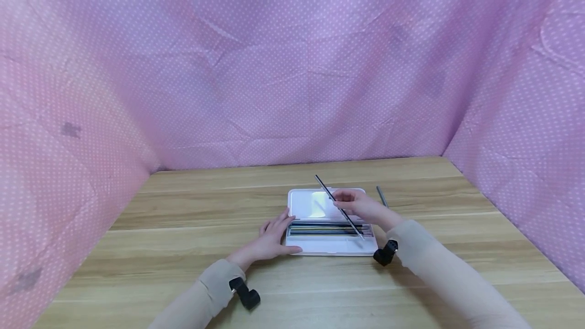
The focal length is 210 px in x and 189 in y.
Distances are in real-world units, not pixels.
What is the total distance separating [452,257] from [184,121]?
2.352 ft

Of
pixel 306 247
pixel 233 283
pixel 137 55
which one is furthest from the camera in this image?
pixel 137 55

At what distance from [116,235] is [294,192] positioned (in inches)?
18.27

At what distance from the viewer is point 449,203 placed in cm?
55.2

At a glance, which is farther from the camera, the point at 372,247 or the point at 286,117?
the point at 286,117

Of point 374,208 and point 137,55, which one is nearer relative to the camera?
point 374,208

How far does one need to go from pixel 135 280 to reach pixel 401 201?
0.646m

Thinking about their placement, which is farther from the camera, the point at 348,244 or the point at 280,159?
the point at 280,159

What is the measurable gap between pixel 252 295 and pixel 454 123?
0.751 meters

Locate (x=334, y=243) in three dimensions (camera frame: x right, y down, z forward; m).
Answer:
(0.088, 0.196, 0.475)

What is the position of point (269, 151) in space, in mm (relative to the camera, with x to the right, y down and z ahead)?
(-85, -50, 696)

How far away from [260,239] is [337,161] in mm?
415

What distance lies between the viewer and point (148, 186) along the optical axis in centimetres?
67.3

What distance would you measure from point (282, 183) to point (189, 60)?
1.460ft

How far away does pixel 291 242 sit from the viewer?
477 millimetres

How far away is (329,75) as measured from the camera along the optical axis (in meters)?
0.531

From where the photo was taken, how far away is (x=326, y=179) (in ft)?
2.139

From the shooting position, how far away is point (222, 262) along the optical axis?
1.263ft

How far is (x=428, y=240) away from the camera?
1.133ft

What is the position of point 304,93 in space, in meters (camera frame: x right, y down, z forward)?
(0.025, -0.216, 0.579)

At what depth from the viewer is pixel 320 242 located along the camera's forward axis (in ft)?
1.568

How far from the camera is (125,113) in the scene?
0.615 m

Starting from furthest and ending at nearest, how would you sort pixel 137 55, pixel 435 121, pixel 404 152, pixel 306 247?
pixel 404 152 → pixel 435 121 → pixel 137 55 → pixel 306 247
